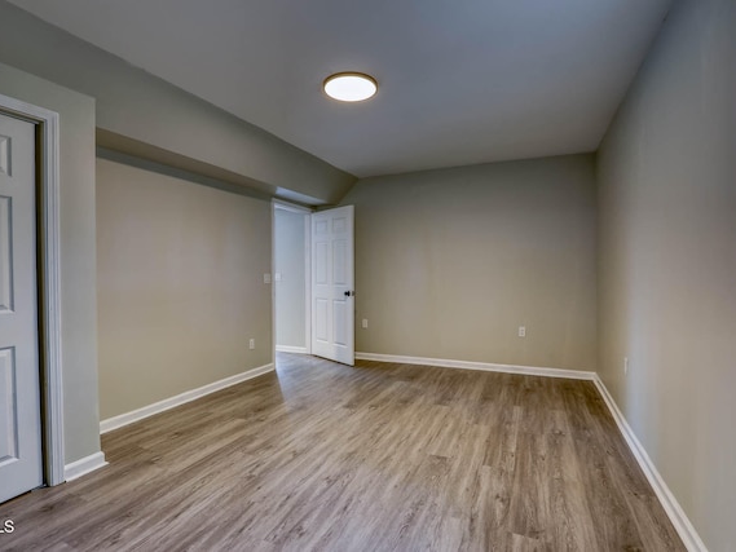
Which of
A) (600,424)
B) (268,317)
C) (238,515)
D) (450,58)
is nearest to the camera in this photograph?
(238,515)

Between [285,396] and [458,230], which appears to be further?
[458,230]

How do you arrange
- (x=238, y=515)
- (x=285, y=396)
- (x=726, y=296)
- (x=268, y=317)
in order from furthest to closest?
(x=268, y=317) > (x=285, y=396) > (x=238, y=515) > (x=726, y=296)

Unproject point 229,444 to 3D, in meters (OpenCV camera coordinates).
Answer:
(-0.95, 1.15, 2.65)

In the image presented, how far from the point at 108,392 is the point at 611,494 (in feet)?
10.9

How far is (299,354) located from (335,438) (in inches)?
111

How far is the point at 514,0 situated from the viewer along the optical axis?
1.83m

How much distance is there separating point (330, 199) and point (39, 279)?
11.3ft

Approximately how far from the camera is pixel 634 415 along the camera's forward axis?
101 inches

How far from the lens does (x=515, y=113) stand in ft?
10.3

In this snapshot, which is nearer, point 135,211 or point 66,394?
point 66,394

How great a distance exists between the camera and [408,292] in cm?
509

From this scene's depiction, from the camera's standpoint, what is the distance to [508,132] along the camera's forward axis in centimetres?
357

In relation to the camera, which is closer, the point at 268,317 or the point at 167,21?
the point at 167,21

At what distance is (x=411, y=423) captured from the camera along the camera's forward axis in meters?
3.06

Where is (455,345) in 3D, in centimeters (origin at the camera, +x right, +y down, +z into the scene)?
(107, 86, 481)

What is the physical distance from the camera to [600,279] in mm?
3967

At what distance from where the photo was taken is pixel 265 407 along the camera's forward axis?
3.35m

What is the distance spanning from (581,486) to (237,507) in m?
1.83

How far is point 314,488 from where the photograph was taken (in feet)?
6.96

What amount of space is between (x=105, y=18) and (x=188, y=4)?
454mm

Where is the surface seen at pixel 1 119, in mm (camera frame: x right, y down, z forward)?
(-1830, -781, 1897)

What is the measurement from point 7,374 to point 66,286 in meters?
0.51
